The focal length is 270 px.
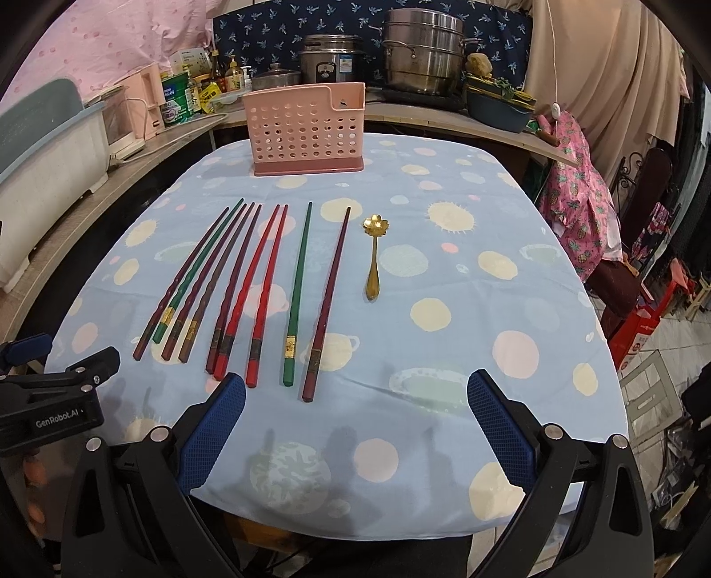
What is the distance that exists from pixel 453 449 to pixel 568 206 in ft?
3.030

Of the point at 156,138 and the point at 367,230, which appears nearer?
the point at 367,230

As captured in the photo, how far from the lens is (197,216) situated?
0.338 metres

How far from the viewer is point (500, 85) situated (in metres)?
0.522

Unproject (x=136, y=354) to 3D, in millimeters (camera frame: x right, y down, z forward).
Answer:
(-211, 53, 196)

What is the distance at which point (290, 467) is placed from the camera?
15.0cm

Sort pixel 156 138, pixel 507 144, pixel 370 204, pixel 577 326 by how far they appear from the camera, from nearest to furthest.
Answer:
1. pixel 577 326
2. pixel 370 204
3. pixel 156 138
4. pixel 507 144

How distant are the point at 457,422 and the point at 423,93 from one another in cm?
92.4

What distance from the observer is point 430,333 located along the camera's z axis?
21.7 cm

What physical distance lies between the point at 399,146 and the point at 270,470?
569 millimetres

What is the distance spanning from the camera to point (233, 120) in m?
0.619

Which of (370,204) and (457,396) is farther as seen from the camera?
(370,204)

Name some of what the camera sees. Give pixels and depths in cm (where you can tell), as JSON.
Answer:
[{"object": "blue polka-dot cloth", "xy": [444, 276], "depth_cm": 25.9}, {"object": "tiled floor", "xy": [673, 339]}, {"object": "pink holder", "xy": [307, 133], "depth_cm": 35.8}, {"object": "dark blue patterned wall", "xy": [276, 26]}]

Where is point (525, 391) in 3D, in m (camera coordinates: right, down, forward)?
(0.133, 0.073, 0.179)

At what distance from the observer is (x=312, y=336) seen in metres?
0.217

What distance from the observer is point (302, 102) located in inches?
12.56

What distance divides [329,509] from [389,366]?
0.112m

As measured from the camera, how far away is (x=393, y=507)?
13.3 centimetres
